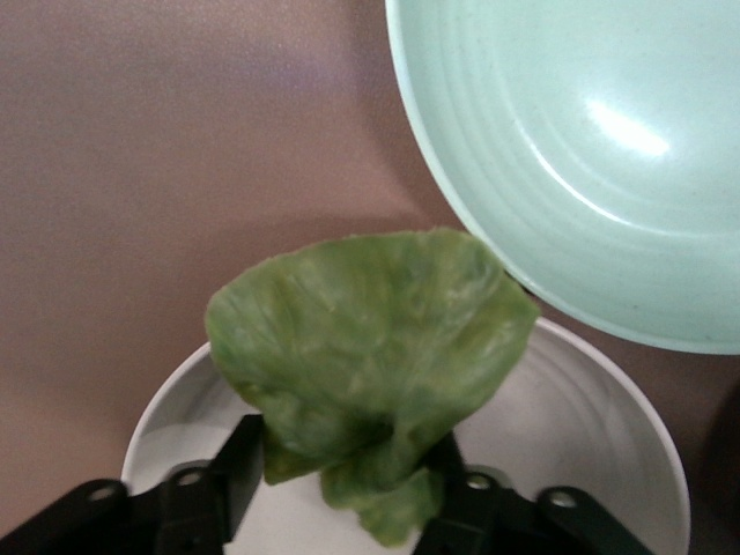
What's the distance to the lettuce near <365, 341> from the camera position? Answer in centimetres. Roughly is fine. around 12 cm
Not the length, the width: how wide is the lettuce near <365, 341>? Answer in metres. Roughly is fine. around 0.08 m
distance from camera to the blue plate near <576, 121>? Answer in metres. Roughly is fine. around 0.13 m
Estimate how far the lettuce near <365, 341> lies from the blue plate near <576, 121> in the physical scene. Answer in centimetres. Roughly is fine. around 9 cm
